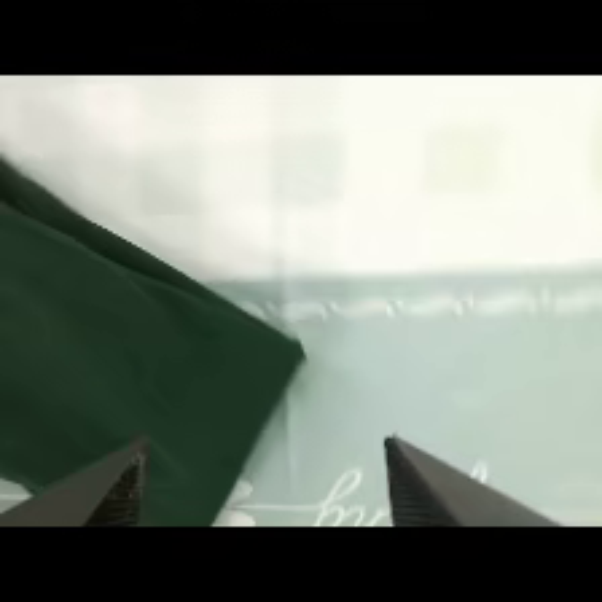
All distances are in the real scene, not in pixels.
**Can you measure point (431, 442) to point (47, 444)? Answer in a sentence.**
The vector from point (431, 442) to point (47, 444) has a length of 0.233 meters.

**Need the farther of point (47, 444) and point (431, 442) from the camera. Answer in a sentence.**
As for point (47, 444) and point (431, 442), the farther away is point (47, 444).

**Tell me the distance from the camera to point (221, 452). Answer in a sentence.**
From the lens, point (221, 452) is about 0.374 meters away.

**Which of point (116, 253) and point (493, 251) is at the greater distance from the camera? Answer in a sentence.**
Between point (116, 253) and point (493, 251), the object deeper in the scene is point (116, 253).

